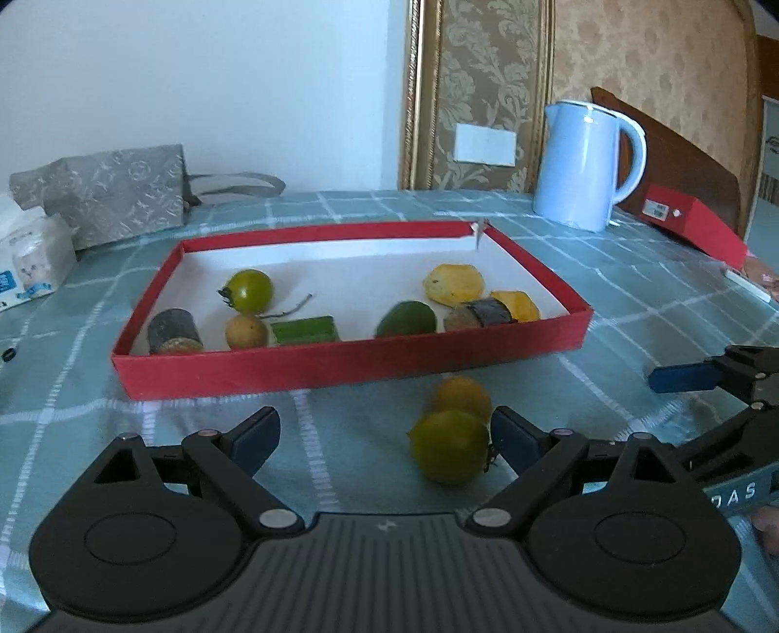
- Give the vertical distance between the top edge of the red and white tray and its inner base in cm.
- Roughly 3 cm.
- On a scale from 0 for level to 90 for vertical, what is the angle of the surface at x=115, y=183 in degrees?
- Roughly 80°.
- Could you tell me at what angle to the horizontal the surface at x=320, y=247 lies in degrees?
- Roughly 69°.
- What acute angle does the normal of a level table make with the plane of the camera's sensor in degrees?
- Roughly 32°.
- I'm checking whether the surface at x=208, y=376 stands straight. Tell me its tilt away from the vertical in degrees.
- Roughly 4°.
